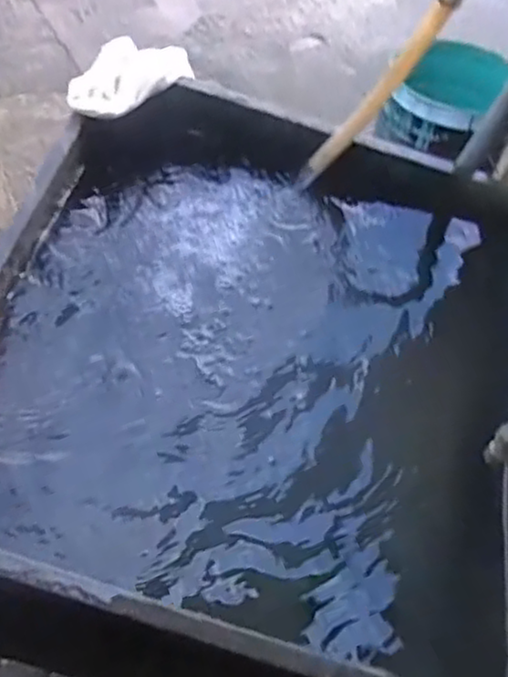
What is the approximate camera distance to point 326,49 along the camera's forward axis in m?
1.787

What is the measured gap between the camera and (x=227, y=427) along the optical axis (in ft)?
2.134

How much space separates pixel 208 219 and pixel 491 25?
4.870ft

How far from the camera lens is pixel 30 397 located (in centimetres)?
63.6

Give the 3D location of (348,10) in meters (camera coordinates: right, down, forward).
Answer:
(0.251, -0.873, 1.848)

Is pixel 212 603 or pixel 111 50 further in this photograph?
pixel 111 50

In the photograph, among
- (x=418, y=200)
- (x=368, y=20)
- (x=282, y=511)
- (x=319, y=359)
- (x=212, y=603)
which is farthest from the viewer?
(x=368, y=20)

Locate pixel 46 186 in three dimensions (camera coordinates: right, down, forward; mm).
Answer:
(-209, -153, 692)

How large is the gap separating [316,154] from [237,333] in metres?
0.235

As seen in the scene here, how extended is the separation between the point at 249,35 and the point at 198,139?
110.8 cm

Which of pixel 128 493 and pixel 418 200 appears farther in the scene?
pixel 418 200

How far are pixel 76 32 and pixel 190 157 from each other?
1.139 metres

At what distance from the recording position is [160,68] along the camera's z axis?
2.541 feet

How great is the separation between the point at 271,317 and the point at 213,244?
0.105 metres

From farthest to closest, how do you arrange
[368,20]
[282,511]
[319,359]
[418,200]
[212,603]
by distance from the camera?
[368,20] → [418,200] → [319,359] → [282,511] → [212,603]

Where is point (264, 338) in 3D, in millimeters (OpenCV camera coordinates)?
(10, 0, 702)

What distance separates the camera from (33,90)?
1.591 metres

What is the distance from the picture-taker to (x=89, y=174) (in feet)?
2.595

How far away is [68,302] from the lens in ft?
2.267

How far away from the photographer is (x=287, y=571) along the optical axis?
590mm

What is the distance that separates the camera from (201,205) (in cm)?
77.1

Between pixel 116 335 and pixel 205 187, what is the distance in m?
0.214

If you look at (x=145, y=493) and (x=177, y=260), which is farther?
(x=177, y=260)
